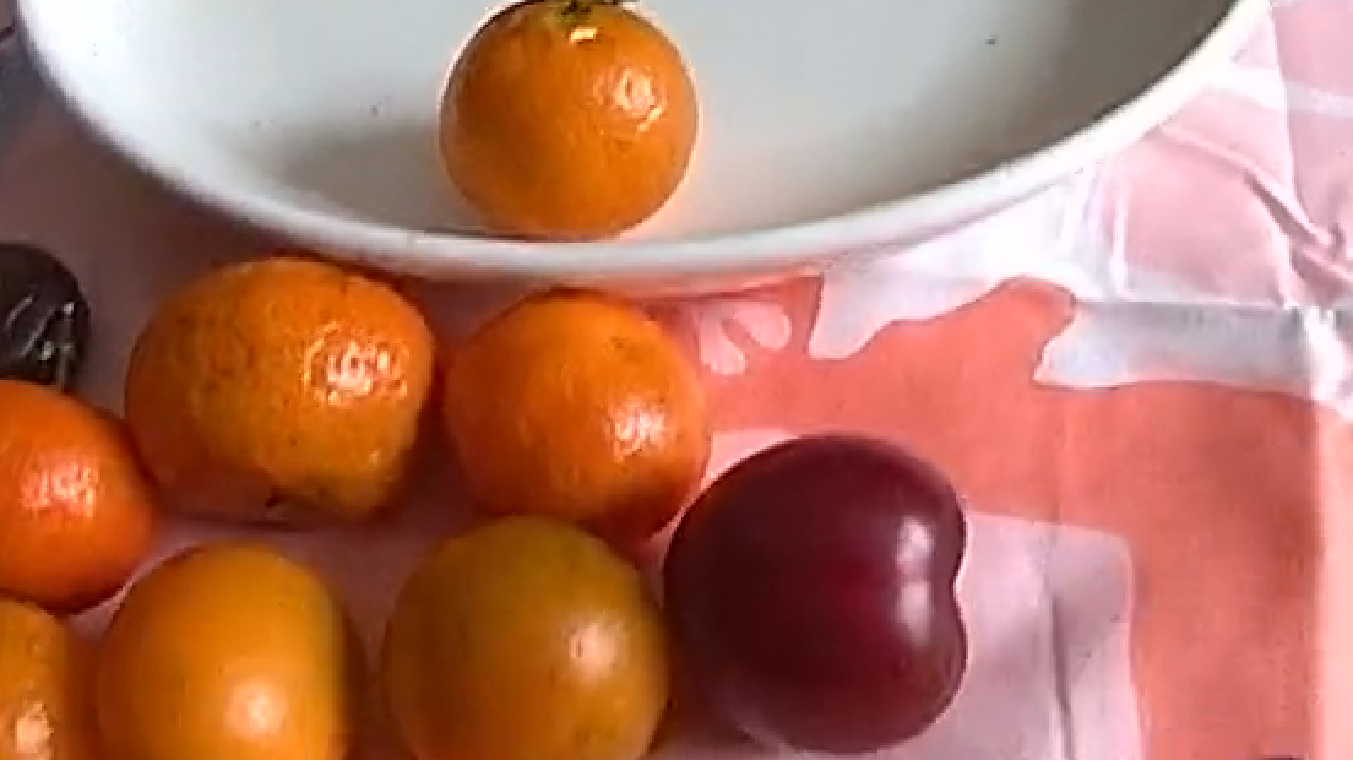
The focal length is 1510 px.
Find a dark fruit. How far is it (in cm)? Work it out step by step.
Pixel: (810, 570)
Edges: (811, 440), (817, 751)
Span in the image = √((817 − 811)² + (751 − 440)²) = 311 px
Actual span ≈ 3.8 cm
Depth = focal length × actual span ÷ span in the image = 1510 × 3.8 ÷ 311 = 18.5 cm
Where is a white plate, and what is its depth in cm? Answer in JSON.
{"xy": [238, 6], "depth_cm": 29.4}
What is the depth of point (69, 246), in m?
0.265
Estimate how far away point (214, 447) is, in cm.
19.9
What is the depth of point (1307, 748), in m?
0.186
